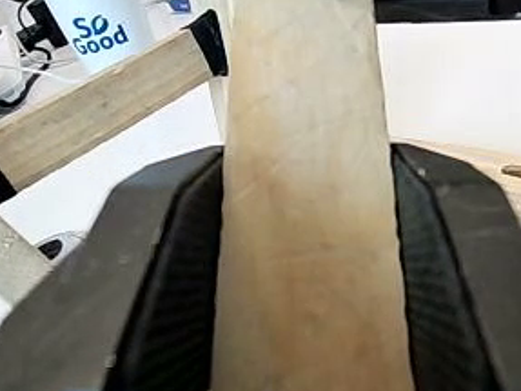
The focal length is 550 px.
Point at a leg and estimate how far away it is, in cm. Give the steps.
Position in the image: (294, 66)
Edge pixels: (223, 204), (395, 210)
Size in pixels = √((395 − 223)² + (210 − 204)²) = 172 px
Physical size ≈ 2.7 cm
Depth = focal length × physical size / size in pixels = 550 × 2.7 / 172 = 8.6 cm
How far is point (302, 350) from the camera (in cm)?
7.7
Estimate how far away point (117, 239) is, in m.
0.066
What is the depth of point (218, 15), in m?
0.245
